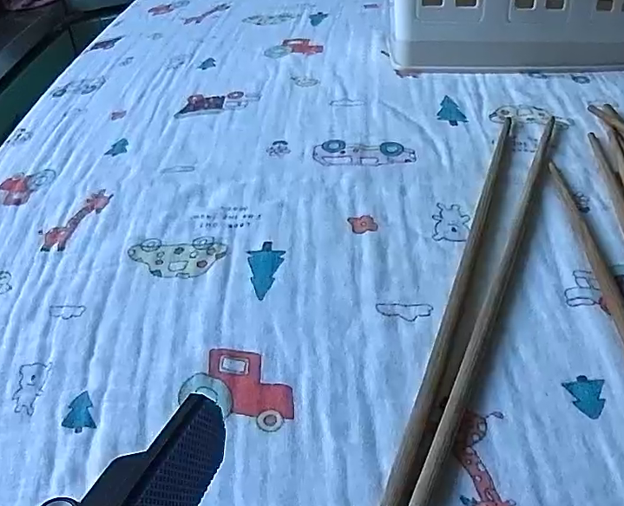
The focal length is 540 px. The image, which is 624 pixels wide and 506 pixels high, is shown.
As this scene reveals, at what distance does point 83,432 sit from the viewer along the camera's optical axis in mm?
194

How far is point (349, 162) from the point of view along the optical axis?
0.941ft

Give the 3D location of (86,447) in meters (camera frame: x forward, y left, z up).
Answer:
(0.190, 0.093, -0.075)

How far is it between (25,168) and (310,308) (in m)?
0.245

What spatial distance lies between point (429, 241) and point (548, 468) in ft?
0.383

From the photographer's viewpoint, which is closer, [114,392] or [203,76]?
[114,392]

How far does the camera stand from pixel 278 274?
0.238 meters

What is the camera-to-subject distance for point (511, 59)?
1.112ft

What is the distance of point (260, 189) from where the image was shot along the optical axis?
28.1 centimetres

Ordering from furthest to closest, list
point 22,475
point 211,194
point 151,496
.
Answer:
point 211,194, point 22,475, point 151,496

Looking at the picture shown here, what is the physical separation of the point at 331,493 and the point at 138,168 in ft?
0.733

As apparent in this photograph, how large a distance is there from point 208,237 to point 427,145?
0.130 m

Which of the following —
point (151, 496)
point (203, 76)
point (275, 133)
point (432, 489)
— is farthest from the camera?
point (203, 76)

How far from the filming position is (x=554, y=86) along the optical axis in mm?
326

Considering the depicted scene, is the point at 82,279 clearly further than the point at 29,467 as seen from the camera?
Yes

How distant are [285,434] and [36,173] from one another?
25.7cm

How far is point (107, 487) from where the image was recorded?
0.082 metres

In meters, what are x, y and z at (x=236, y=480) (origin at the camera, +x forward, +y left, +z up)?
(0.175, 0.029, -0.078)

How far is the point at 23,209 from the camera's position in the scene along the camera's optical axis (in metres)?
0.301

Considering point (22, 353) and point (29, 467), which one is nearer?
point (29, 467)

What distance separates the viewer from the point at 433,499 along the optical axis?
16.0cm

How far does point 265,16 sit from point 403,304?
352 mm

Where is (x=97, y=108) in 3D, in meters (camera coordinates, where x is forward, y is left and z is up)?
(0.377, 0.168, 0.106)
